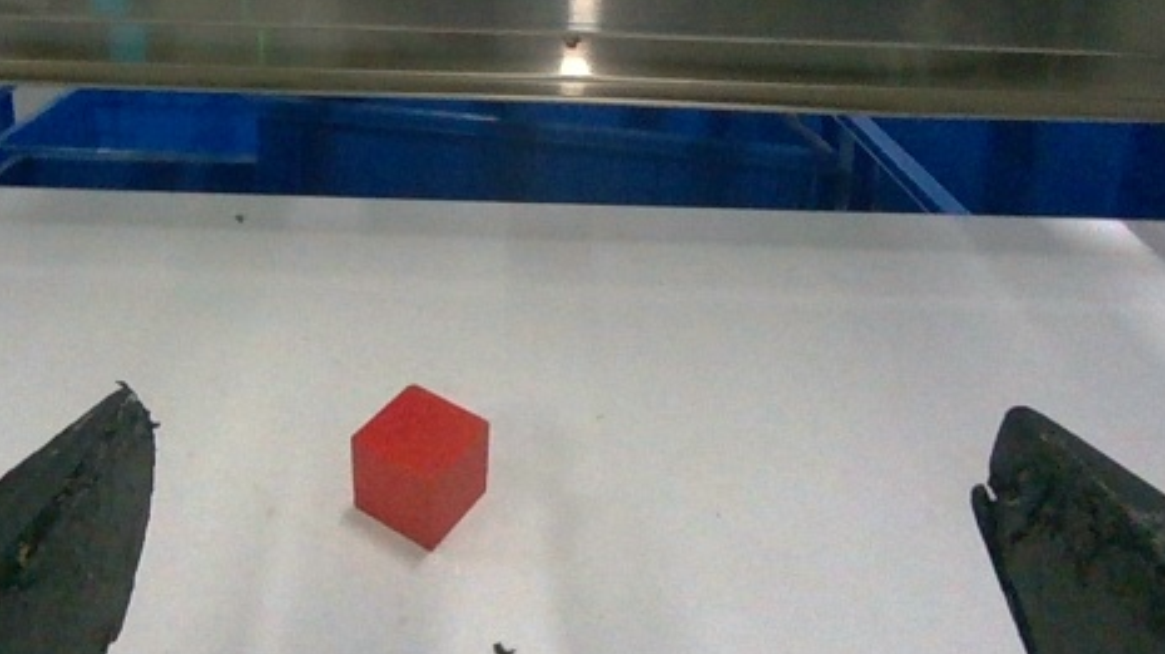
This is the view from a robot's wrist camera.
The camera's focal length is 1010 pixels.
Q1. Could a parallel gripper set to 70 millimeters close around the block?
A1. Yes

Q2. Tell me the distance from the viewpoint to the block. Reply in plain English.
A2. Roughly 334 millimeters from the viewpoint.

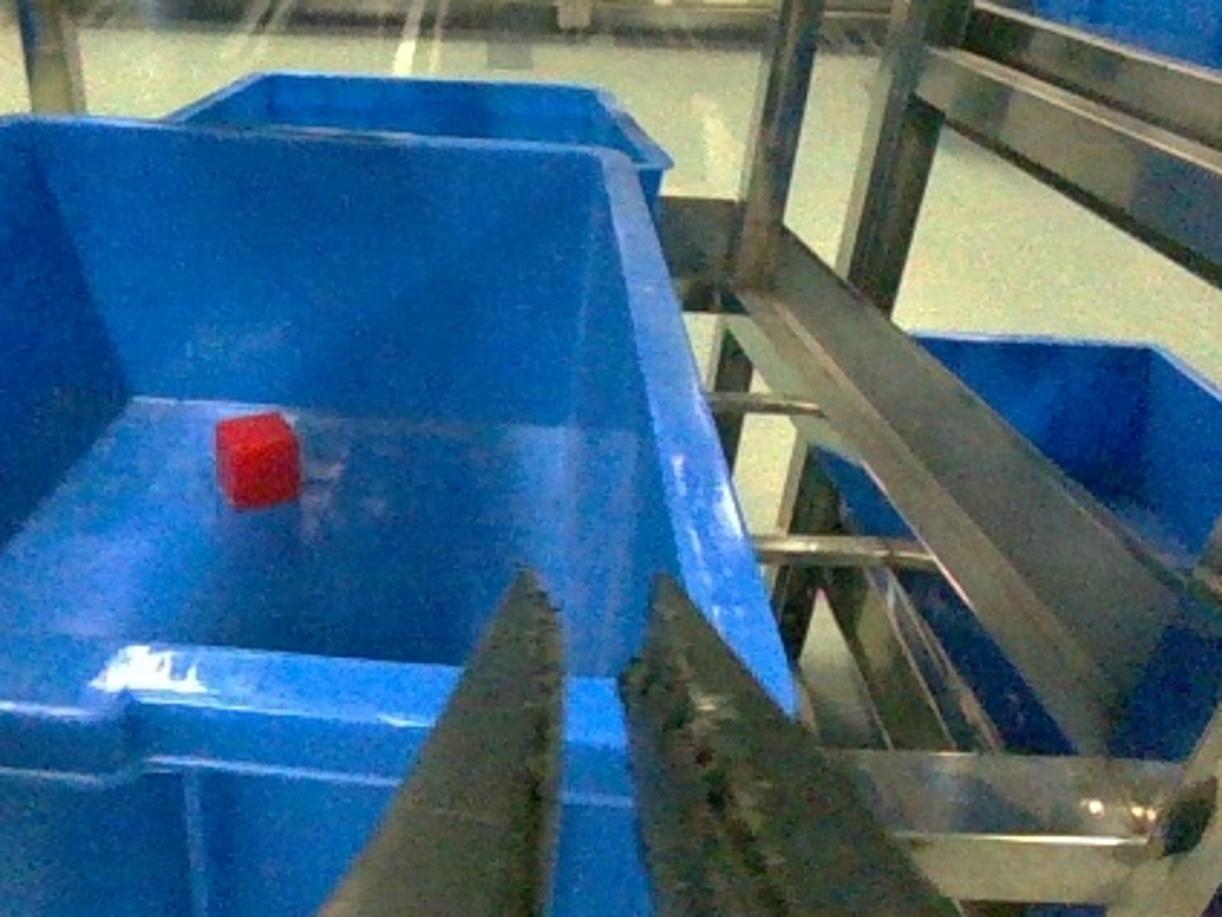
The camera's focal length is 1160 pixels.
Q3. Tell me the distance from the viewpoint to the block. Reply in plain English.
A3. Roughly 582 millimeters from the viewpoint.

